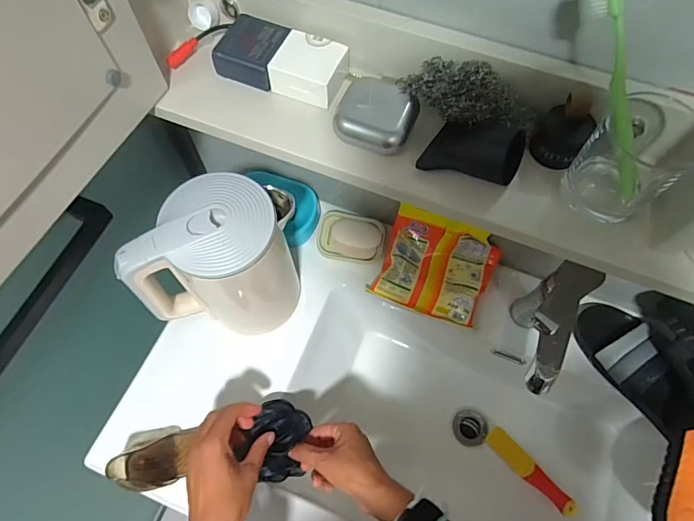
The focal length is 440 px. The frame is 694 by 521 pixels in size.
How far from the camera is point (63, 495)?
3.124 feet

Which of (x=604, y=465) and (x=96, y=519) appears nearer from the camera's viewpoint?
(x=604, y=465)

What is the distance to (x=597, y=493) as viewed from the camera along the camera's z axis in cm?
70.2

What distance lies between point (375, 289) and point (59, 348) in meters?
0.724

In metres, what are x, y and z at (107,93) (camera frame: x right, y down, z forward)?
(-0.199, -0.138, 0.365)

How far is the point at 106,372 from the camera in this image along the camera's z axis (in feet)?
3.382

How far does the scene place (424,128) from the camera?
42.0 cm

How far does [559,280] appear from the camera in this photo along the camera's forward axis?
0.540m

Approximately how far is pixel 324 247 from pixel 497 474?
45.2 cm

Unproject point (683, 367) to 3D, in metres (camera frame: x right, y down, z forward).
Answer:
(0.427, 0.136, 0.558)

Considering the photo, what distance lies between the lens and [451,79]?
1.251 feet

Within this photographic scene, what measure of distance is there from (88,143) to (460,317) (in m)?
0.514

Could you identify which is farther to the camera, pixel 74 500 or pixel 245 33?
pixel 74 500

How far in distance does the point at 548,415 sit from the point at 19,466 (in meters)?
1.021

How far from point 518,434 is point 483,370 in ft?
0.405

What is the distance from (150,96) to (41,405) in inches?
31.79

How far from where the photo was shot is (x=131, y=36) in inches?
14.44

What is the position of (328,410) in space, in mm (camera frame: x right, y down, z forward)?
(-31, 251, 738)

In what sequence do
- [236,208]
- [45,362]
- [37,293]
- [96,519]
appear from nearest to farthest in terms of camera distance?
[236,208]
[37,293]
[45,362]
[96,519]

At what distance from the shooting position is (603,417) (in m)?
0.714

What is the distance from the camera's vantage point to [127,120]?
1.323 ft

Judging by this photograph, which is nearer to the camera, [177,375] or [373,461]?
[373,461]

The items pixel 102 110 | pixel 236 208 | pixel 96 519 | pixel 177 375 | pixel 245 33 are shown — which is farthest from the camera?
pixel 96 519
